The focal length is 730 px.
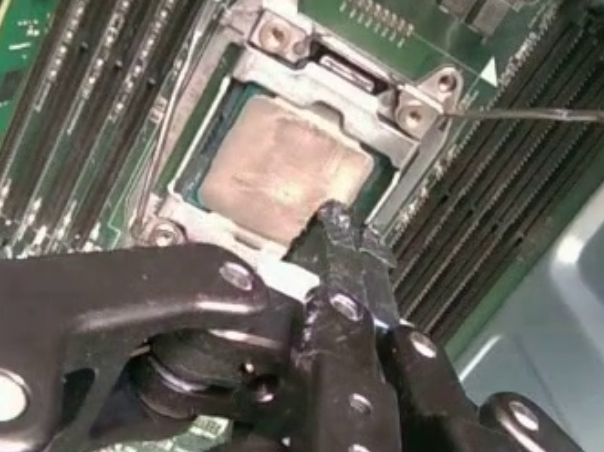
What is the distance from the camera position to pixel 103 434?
0.097 metres

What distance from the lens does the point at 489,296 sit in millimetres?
250

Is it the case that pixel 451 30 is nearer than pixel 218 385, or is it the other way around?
pixel 218 385

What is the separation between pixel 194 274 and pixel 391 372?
1.43 inches

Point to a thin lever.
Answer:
(555, 115)

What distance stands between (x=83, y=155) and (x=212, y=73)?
4.6cm

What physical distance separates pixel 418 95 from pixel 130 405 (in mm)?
141

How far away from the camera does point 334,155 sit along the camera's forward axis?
0.217 metres

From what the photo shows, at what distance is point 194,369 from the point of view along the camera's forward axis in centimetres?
10.6

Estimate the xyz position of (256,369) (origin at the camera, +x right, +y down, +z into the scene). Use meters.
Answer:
(-0.007, 0.022, 0.110)

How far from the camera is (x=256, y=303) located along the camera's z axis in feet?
0.360

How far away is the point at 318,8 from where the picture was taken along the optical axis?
20.7 cm

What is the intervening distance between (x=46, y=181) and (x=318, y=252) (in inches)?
4.26

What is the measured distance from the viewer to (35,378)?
0.235ft

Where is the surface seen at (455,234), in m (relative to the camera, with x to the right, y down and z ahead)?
(0.050, 0.003, 0.237)

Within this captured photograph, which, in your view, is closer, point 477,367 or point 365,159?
point 365,159

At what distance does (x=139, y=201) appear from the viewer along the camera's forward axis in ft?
0.740

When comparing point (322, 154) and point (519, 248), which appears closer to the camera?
point (322, 154)
